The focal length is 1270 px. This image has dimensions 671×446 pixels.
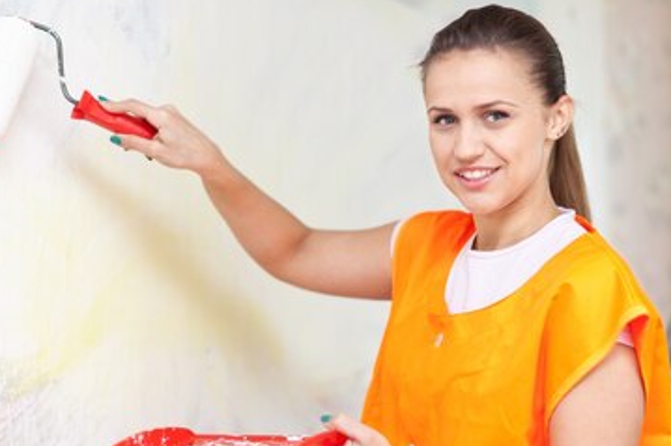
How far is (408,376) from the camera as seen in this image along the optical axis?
5.09 feet

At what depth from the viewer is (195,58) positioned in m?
1.77

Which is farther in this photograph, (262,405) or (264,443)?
(262,405)

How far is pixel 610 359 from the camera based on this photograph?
4.63 feet

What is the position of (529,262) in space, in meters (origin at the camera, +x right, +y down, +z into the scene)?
(0.23, 0.05, 1.53)

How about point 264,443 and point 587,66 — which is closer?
point 264,443

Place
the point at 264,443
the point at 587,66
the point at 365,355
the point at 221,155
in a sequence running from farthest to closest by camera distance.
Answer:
the point at 587,66, the point at 365,355, the point at 221,155, the point at 264,443

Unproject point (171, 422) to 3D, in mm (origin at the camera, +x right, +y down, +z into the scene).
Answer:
(-224, 273, 1724)

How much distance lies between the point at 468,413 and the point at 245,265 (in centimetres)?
51

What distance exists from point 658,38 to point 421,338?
1.47 metres

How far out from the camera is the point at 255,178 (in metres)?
1.87

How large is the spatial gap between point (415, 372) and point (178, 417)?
381 millimetres

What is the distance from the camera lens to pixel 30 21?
5.07 ft

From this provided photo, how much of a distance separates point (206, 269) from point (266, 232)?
0.38ft

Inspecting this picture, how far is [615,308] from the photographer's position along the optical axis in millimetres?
1415

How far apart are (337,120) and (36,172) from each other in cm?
58

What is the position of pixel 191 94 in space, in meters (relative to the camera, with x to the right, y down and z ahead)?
(-0.20, -0.18, 1.76)

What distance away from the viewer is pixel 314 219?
6.45ft

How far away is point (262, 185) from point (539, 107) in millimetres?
504

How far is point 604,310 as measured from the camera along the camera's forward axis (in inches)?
55.6

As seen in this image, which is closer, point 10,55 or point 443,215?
point 10,55

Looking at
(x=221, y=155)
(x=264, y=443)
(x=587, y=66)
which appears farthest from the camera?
(x=587, y=66)

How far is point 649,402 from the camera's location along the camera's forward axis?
58.6 inches
